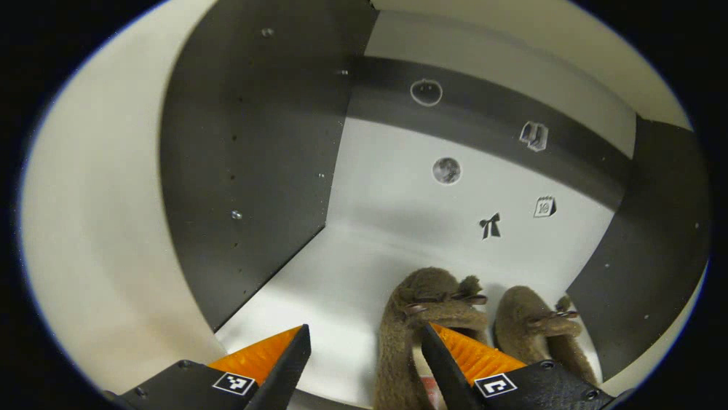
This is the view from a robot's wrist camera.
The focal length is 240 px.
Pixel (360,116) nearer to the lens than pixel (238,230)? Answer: Nope.
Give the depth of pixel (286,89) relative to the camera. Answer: 15.6 cm.
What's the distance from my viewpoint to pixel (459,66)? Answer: 25.4 cm.
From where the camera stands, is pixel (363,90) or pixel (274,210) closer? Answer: Pixel (274,210).
